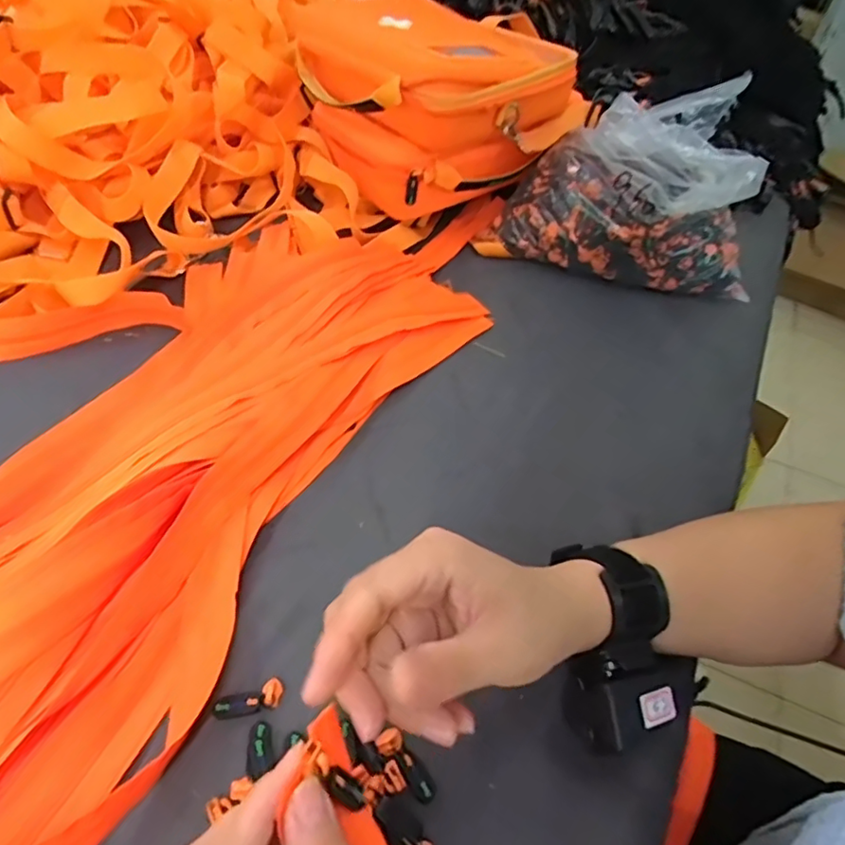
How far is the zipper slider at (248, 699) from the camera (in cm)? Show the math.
Edges: (213, 716), (284, 688)
Physical size ≈ 4.2 cm
Size in the image = √((284 − 213)² + (716 − 688)²) = 76 px
Focal length ≈ 580 px
Depth = focal length × physical size ÷ size in the image = 580 × 4.2 ÷ 76 = 32.1 cm
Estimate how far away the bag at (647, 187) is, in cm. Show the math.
Edges: (516, 188), (760, 187)
Physical size ≈ 22.4 cm
Size in the image = √((760 − 516)² + (188 − 187)²) = 244 px
Depth = focal length × physical size ÷ size in the image = 580 × 22.4 ÷ 244 = 53.2 cm
